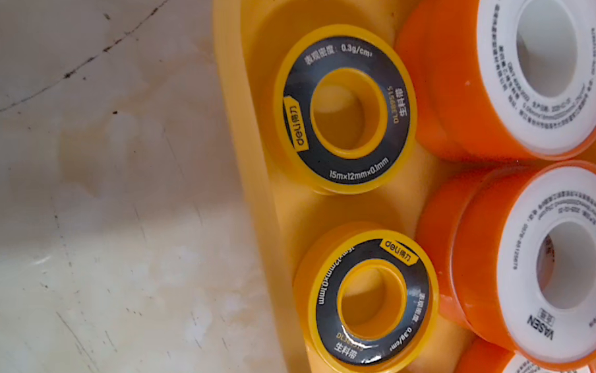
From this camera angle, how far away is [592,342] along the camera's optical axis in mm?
144

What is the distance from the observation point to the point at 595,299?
0.480ft

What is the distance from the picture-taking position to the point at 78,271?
15.1cm

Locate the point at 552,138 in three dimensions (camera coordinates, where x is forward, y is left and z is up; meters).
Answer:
(0.141, -0.085, 0.015)

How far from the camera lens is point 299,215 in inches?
6.60

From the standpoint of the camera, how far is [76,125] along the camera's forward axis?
0.152 m

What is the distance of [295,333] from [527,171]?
0.101 m

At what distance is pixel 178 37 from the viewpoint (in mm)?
160

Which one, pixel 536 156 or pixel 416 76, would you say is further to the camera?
pixel 416 76

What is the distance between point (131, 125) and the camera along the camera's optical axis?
156mm

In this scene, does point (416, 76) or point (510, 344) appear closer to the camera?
point (510, 344)

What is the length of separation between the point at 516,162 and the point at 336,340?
92mm

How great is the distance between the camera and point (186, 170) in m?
0.160

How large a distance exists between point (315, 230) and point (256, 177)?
0.236 ft

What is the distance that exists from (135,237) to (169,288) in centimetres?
1.9

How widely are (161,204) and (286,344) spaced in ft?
0.246

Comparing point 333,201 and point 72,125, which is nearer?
point 72,125

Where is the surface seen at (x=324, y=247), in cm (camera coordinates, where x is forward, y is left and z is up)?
(16.1, -1.0, -2.1)

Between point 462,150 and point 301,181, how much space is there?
2.46 inches

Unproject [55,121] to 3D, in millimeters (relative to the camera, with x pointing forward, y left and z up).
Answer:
(150, 72, 17)

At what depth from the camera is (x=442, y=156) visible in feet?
0.585
